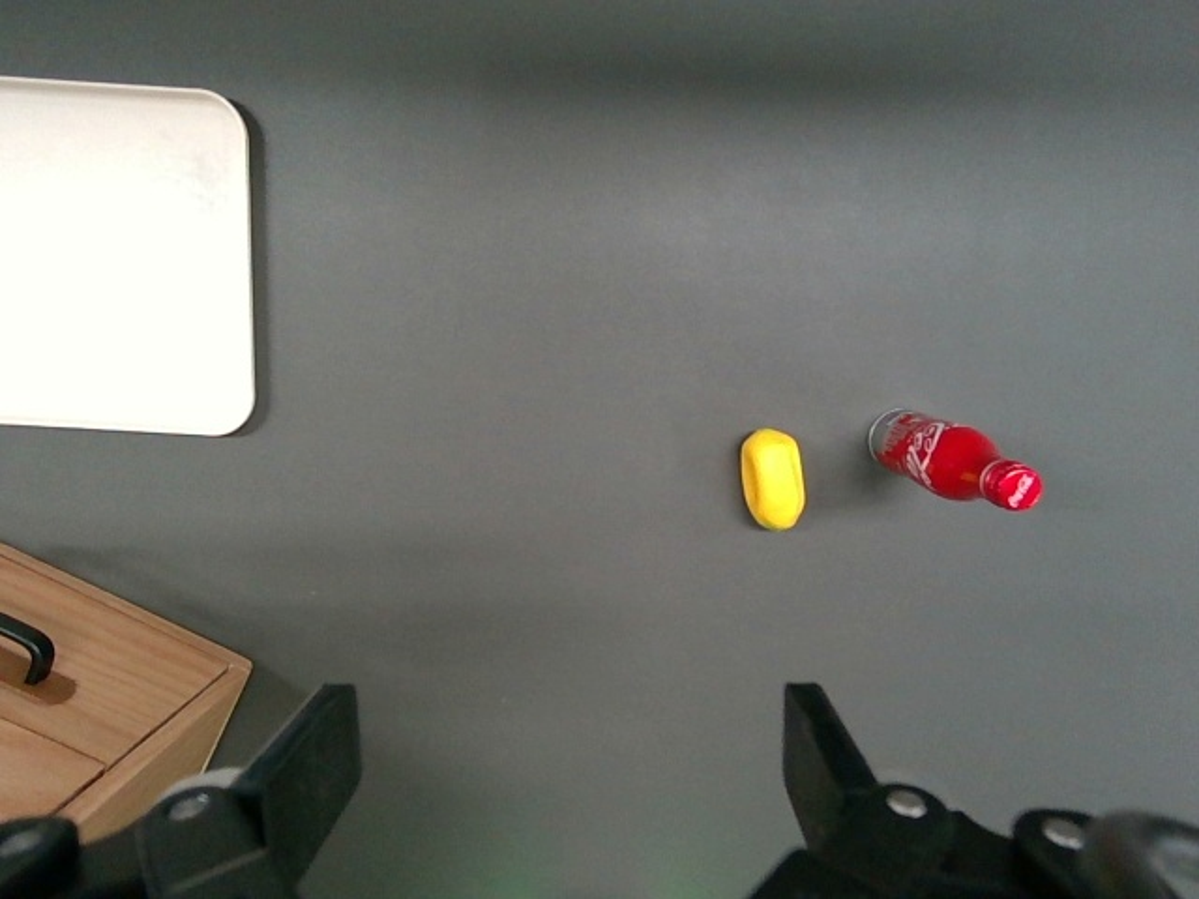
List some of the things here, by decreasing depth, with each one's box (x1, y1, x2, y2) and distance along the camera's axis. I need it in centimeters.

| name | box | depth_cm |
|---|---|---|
| white tray | [0, 77, 255, 436] | 57.1 |
| yellow soap bar | [740, 429, 806, 530] | 55.4 |
| wooden drawer box | [0, 545, 251, 841] | 51.8 |
| red soda bottle | [867, 408, 1042, 511] | 46.9 |

